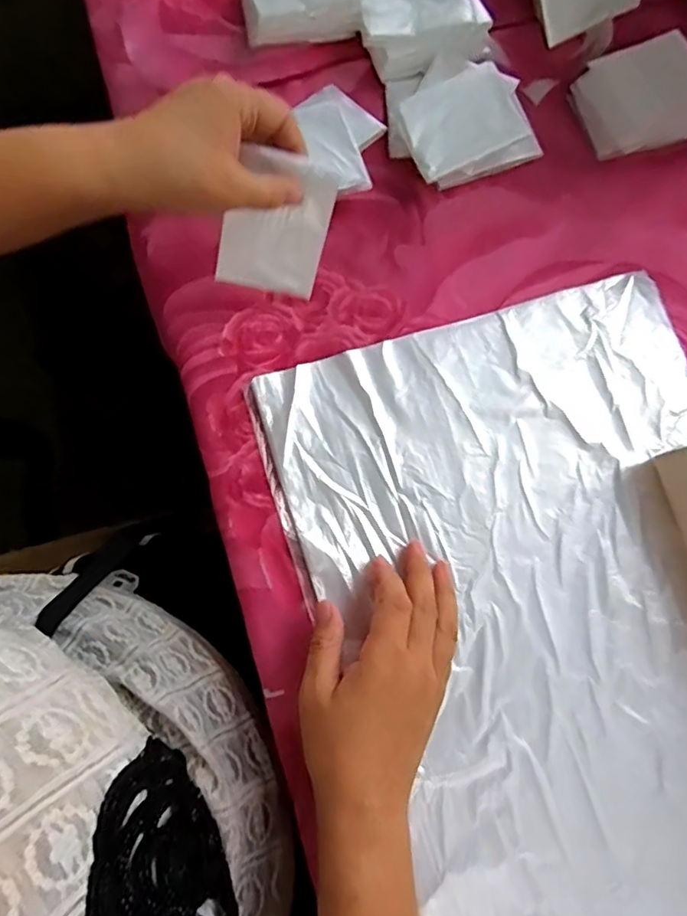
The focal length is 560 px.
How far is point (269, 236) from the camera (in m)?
0.345
